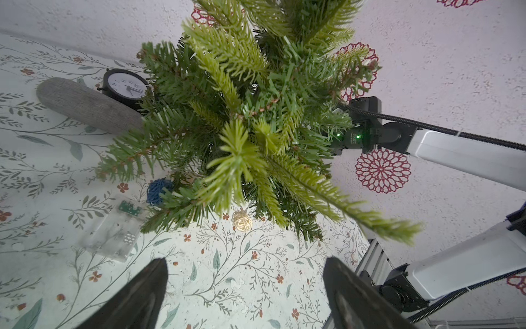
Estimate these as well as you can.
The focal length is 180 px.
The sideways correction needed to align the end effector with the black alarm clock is 0.258 metres to the left.
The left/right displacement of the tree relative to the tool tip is 0.015 metres to the left.
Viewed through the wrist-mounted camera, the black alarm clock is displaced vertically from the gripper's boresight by 0.049 metres up.
